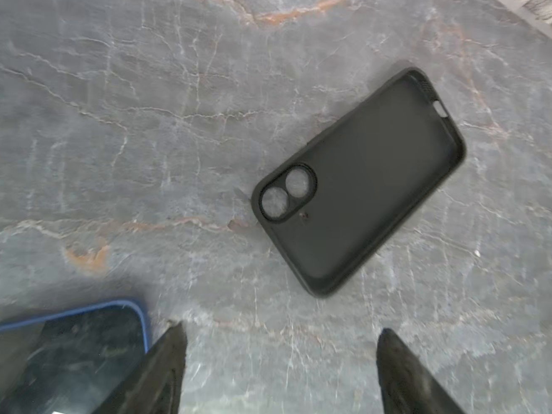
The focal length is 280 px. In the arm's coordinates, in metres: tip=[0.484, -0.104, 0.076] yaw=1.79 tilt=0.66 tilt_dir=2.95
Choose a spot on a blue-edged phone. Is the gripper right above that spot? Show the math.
Blue-edged phone: at (53, 366)
Going straight down, the gripper lands at: (244, 294)
Gap right in the image ≈ -0.085 m
Gap up in the image ≈ -0.020 m
Image right, in the arm's axes = (cos(yaw), sin(yaw)) = (cos(1.79), sin(1.79)) = (-0.217, 0.976)
Image up, in the arm's axes = (-sin(yaw), cos(yaw)) = (-0.976, -0.217)
Move = gap right × image right + gap up × image up = -0.085 × (-0.217, 0.976) + (-0.020) × (-0.976, -0.217) = (0.038, -0.079) m
Goal = tip + move = (0.484, -0.104) + (0.038, -0.079) = (0.522, -0.183) m
Distance to move = √(0.038² + (-0.079)²) = 0.088 m
Lined up (within 0.02 m)? 0.088 ≥ 0.02, so no
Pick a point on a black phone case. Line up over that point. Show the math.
Black phone case: at (357, 184)
Going straight down, the gripper lands at: (244, 294)
Gap right in the image ≈ 0.071 m
Gap up in the image ≈ 0.059 m
Image right, in the arm's axes = (cos(yaw), sin(yaw)) = (cos(1.79), sin(1.79)) = (-0.217, 0.976)
Image up, in the arm's axes = (-sin(yaw), cos(yaw)) = (-0.976, -0.217)
Move = gap right × image right + gap up × image up = 0.071 × (-0.217, 0.976) + 0.059 × (-0.976, -0.217) = (-0.073, 0.056) m
Goal = tip + move = (0.484, -0.104) + (-0.073, 0.056) = (0.411, -0.048) m
Distance to move = √((-0.073)² + 0.056²) = 0.092 m
Lined up before the move (within 0.02 m)? 0.092 ≥ 0.02, so no
